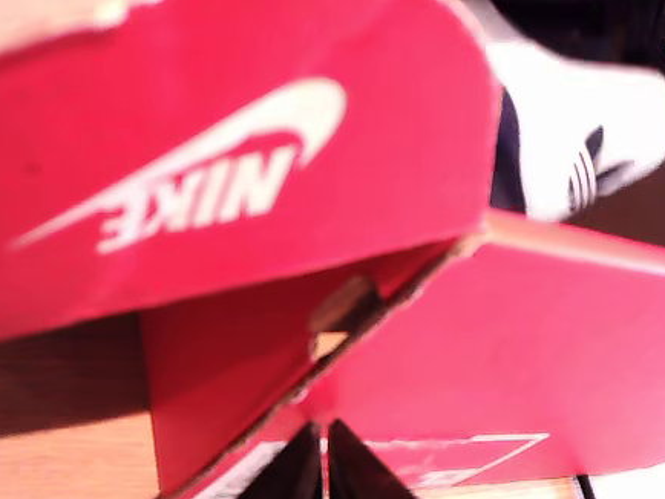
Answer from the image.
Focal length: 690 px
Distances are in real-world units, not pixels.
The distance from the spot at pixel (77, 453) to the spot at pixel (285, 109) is 4.9 in.
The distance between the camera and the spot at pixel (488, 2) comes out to 7.3 in.
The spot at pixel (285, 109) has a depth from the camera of 2.5 in.
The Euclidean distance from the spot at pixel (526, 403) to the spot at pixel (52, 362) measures 4.5 in.
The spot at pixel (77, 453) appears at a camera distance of 6.2 in.
